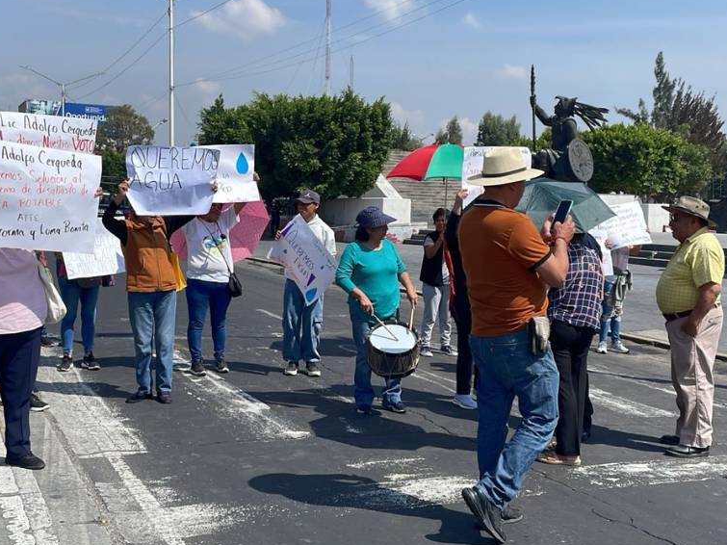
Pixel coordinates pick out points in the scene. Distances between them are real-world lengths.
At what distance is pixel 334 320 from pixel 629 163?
40.1 meters

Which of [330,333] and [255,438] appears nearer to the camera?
[255,438]

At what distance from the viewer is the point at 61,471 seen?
5.70m

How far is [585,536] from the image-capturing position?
493 centimetres

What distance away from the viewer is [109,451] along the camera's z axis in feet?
20.9

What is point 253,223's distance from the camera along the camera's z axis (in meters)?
9.42

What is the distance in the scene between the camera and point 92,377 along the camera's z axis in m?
8.96

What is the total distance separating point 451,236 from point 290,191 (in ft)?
121

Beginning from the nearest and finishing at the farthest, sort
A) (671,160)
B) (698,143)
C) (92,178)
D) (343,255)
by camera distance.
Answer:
(92,178), (343,255), (671,160), (698,143)

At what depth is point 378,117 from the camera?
43680 millimetres

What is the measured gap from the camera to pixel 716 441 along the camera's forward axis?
716cm

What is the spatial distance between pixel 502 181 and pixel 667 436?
10.6ft

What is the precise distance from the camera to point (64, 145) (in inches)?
256

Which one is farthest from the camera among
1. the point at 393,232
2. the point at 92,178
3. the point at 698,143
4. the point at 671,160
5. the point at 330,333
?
the point at 698,143

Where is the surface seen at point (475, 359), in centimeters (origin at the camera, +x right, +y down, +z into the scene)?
(63, 49, 523)

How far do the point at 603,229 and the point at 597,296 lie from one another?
3.33m

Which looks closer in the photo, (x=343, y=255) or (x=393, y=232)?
(x=343, y=255)

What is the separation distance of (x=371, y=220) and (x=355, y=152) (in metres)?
36.1

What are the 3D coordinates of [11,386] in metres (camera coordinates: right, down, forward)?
(-2.19, 0.71, 5.71)

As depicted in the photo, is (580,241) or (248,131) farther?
(248,131)

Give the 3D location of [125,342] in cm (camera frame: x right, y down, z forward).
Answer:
(-290, 85, 1122)

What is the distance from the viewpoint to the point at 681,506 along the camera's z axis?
549 centimetres

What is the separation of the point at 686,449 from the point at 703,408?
317 millimetres
